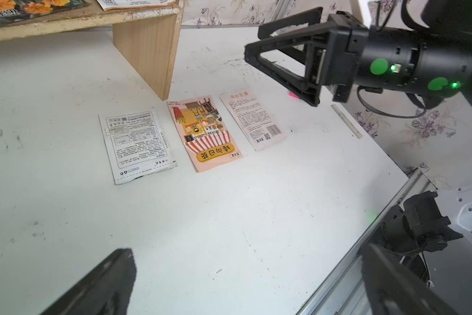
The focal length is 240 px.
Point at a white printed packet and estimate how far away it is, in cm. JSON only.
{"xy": [264, 133], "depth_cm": 59.5}
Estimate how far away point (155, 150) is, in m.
0.458
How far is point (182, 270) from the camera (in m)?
0.362
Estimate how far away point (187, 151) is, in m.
0.485
